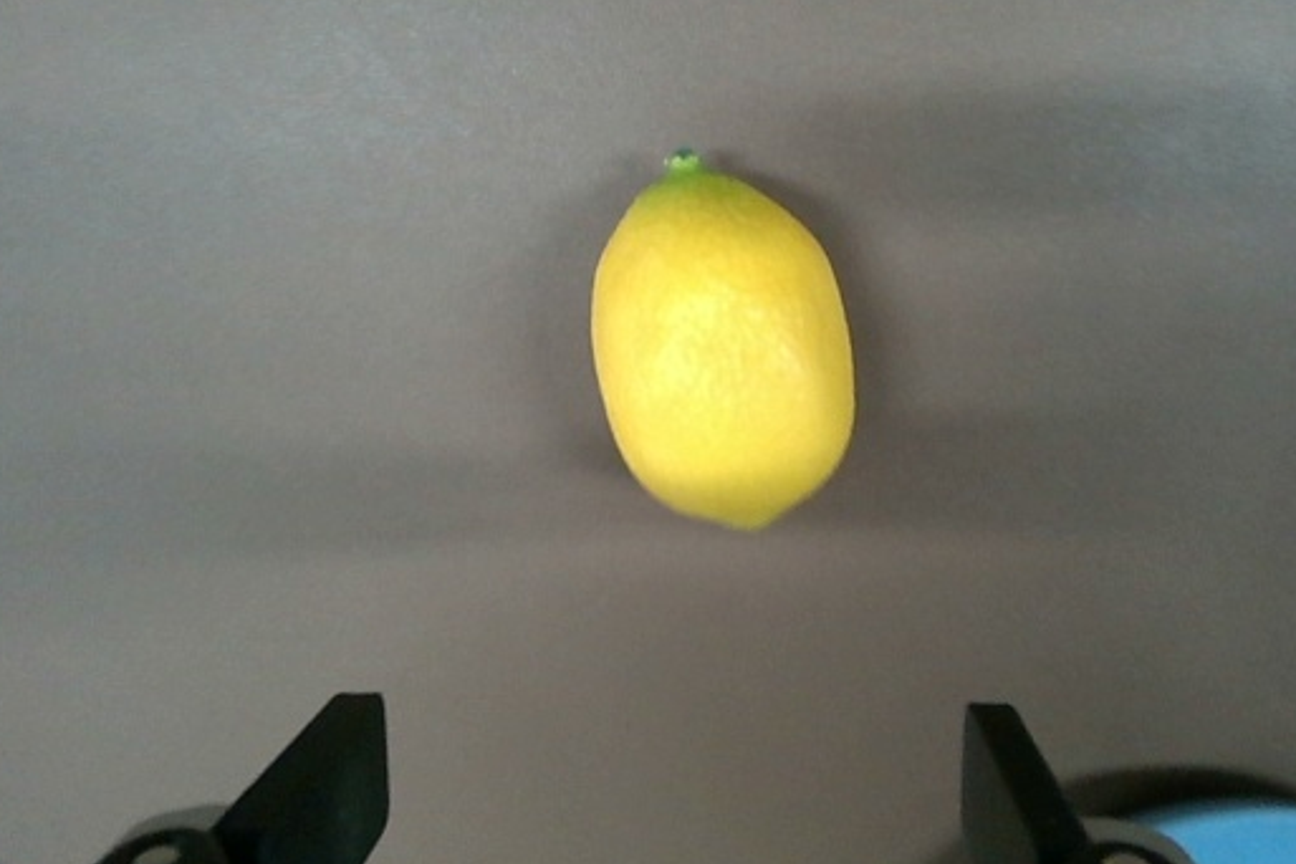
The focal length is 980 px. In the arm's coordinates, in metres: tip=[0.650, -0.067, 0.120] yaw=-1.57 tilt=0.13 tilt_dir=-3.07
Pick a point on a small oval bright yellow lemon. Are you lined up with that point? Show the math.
Small oval bright yellow lemon: at (716, 304)
Going straight down, the gripper lands at: (698, 504)
Gap right in the image ~ 0.008 m
Gap up in the image ~ 0.066 m
Image right, in the arm's axes = (cos(yaw), sin(yaw)) = (cos(-1.57), sin(-1.57)) = (0.001, -1.000)
Image up, in the arm's axes = (-sin(yaw), cos(yaw)) = (1.000, 0.001)
Move = gap right * image right + gap up * image up = 0.008 * (0.001, -1.000) + 0.066 * (1.000, 0.001) = (0.066, -0.008) m
Goal = tip + move = (0.650, -0.067) + (0.066, -0.008) = (0.716, -0.075) m
Length of the move = sqrt(0.066**2 + (-0.008)**2) = 0.066 m
Lined up (within 0.02 m)? 0.066 >= 0.02, so no
